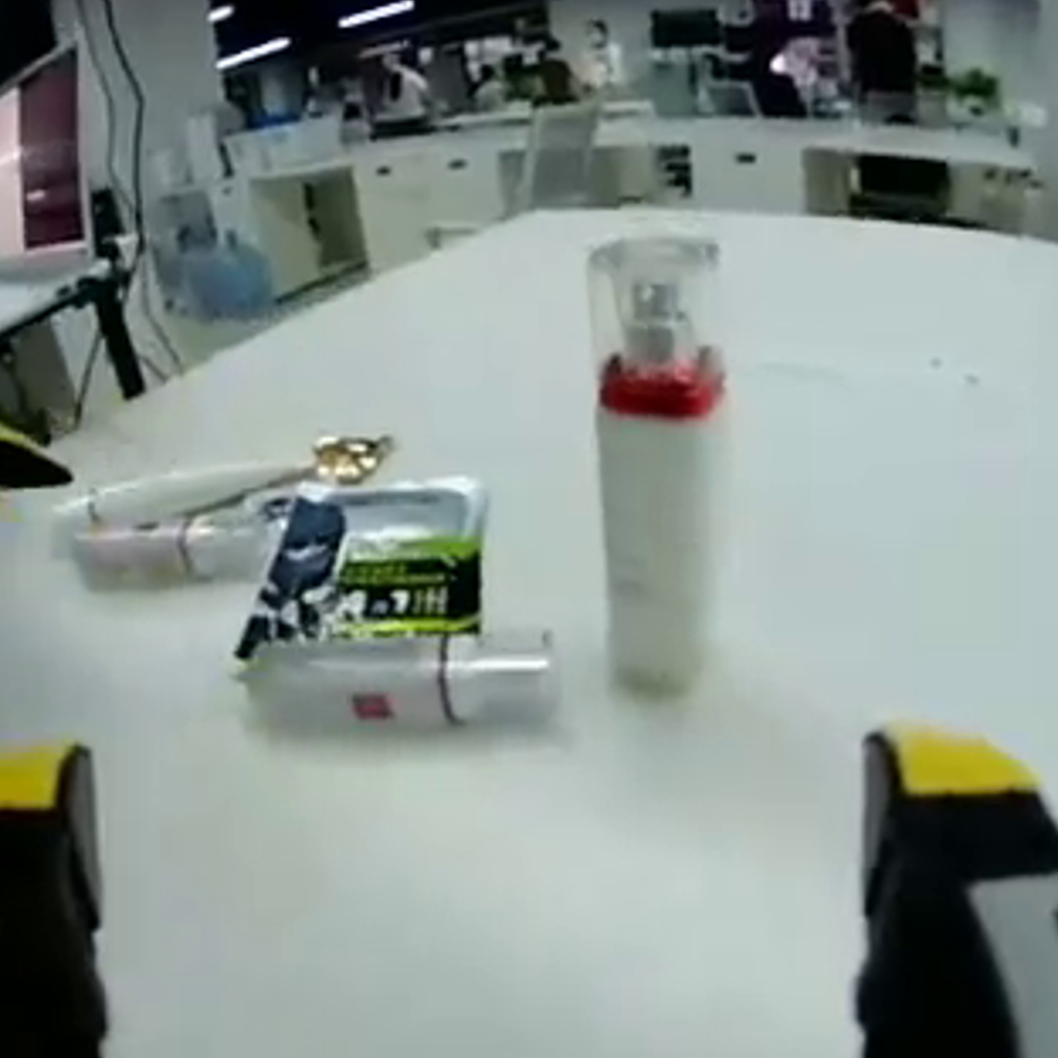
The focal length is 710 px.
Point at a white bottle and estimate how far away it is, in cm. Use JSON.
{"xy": [662, 367], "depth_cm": 21.1}
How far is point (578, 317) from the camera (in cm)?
66.3
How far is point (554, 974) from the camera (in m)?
0.162
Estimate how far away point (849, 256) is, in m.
0.750
